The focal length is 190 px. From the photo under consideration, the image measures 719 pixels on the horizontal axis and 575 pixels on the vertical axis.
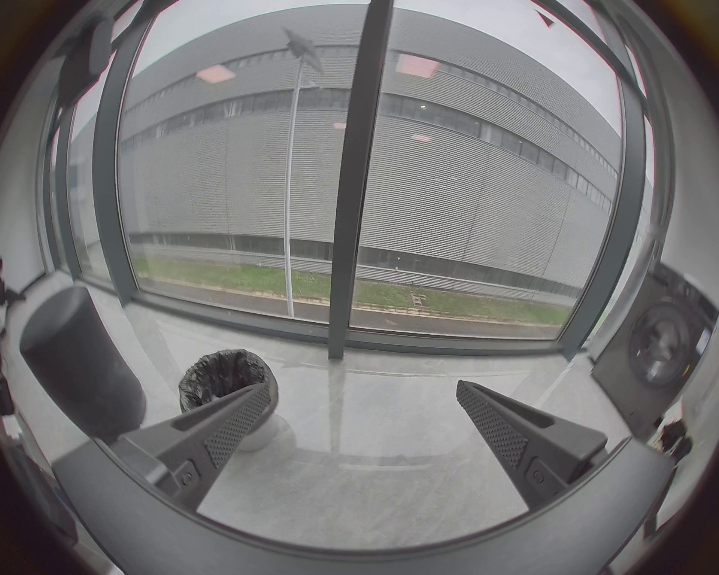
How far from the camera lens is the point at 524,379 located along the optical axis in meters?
0.723

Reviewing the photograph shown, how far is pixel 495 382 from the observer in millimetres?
714

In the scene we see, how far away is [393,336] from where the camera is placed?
0.871 metres

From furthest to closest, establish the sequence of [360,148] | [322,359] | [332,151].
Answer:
1. [322,359]
2. [332,151]
3. [360,148]

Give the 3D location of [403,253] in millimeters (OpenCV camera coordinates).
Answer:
(167, -131, 720)

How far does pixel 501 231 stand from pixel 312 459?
1.029 metres

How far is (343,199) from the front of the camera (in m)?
0.506

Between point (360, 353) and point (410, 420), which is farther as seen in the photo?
point (360, 353)

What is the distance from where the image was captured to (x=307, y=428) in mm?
518

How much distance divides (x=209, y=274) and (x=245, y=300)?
223mm

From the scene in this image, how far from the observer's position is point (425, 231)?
67.4cm

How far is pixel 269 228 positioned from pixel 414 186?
554 mm

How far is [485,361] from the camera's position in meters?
0.828

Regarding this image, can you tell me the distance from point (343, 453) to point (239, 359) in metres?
0.404

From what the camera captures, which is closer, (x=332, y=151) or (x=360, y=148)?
(x=360, y=148)

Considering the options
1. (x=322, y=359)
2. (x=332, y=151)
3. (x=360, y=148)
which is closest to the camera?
(x=360, y=148)

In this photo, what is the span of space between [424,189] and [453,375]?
2.480ft

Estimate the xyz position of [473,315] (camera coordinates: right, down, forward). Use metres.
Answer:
(0.553, 0.133, 0.857)

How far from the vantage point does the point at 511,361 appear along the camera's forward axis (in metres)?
0.829

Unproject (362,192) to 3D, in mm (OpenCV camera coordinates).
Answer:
(8, -263, 501)

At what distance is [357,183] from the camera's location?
0.482 meters

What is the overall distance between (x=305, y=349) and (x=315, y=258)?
39.3 cm

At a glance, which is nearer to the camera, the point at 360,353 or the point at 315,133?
the point at 315,133
